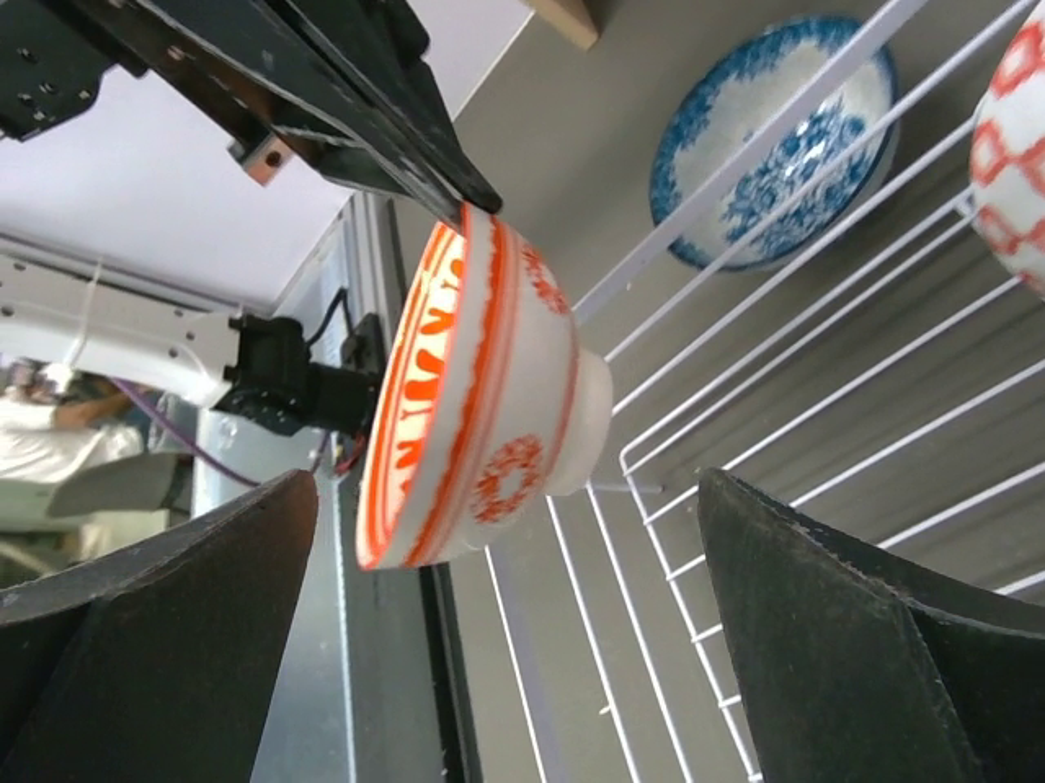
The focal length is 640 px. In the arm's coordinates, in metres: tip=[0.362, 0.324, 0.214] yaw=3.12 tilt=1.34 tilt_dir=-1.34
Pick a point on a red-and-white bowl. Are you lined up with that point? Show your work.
Red-and-white bowl: pixel (495, 403)
Where the gripper would land if lowered vertically: (840, 552)
Error right in the picture ≈ 0.002 m
Error up in the picture ≈ 0.018 m
Picture right, in the arm's axes = (cos(yaw), sin(yaw)) = (cos(3.12), sin(3.12)) = (-1.000, 0.022)
Picture up, in the arm's axes = (-sin(yaw), cos(yaw)) = (-0.022, -1.000)
Move = error right × picture right + error up × picture up = 0.002 × (-1.000, 0.022) + 0.018 × (-0.022, -1.000) = (-0.002, -0.018) m
New position = tip + move = (0.362, 0.324) + (-0.002, -0.018) = (0.360, 0.306) m
Length of the move = √((-0.002)² + (-0.018)²) = 0.018 m
Lined up (within 0.02 m)? 0.018 < 0.02, so yes
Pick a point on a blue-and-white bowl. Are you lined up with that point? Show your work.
Blue-and-white bowl: pixel (768, 69)
Where the gripper would land if lowered vertically: (840, 552)
Error right in the picture ≈ 0.022 m (measured parallel to the ground, though from here the point appears left of the landing spot)
Error up in the picture ≈ 0.226 m
Picture right, in the arm's axes = (cos(yaw), sin(yaw)) = (cos(3.12), sin(3.12)) = (-1.000, 0.022)
Picture up, in the arm's axes = (-sin(yaw), cos(yaw)) = (-0.022, -1.000)
Move = error right × picture right + error up × picture up = 0.022 × (-1.000, 0.022) + 0.226 × (-0.022, -1.000) = (-0.027, -0.226) m
New position = tip + move = (0.362, 0.324) + (-0.027, -0.226) = (0.335, 0.098) m
Length of the move = √((-0.027)² + (-0.226)²) = 0.228 m
Lined up (within 0.02 m)? 0.228 ≥ 0.02, so no
